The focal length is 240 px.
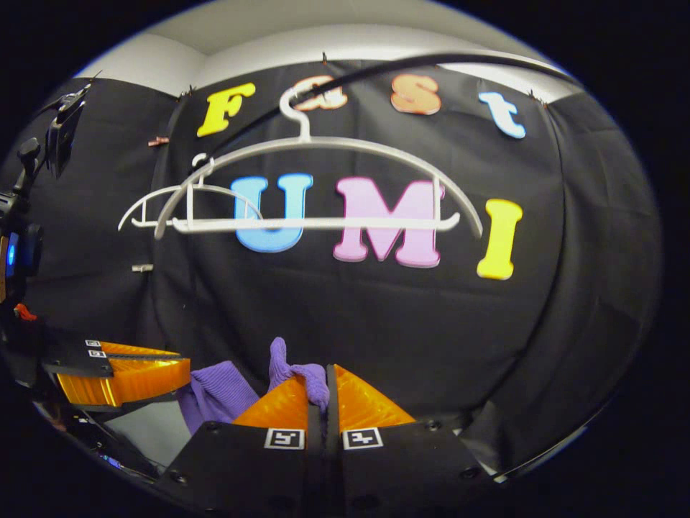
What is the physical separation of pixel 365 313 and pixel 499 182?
2.428ft

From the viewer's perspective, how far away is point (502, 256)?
714 mm

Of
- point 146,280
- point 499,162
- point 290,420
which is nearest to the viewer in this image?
point 290,420

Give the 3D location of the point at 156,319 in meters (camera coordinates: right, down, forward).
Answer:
(-0.964, 0.351, 0.856)

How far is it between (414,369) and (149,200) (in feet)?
4.700

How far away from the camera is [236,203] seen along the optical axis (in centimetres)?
80.9

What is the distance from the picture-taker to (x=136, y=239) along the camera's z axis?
74.8 centimetres

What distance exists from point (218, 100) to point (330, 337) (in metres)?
1.244

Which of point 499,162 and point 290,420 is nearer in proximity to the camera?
point 290,420

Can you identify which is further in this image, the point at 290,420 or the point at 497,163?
the point at 497,163

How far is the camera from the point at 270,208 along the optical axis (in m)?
0.739

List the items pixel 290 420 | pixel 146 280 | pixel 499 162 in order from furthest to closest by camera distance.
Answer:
pixel 146 280
pixel 499 162
pixel 290 420

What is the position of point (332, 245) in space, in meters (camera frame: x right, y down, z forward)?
(-0.042, -0.051, 0.771)

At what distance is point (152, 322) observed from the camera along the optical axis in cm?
85.5

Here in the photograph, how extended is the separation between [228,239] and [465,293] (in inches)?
35.93

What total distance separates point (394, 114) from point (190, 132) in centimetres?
84.9

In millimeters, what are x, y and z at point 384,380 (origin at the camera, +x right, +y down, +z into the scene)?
(179, 576, 844)

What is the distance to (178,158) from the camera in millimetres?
715

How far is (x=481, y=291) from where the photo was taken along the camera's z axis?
0.744m

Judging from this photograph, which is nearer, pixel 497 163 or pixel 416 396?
pixel 497 163

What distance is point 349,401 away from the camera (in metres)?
0.091

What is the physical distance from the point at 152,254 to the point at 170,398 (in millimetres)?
1122

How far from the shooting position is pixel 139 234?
745 millimetres
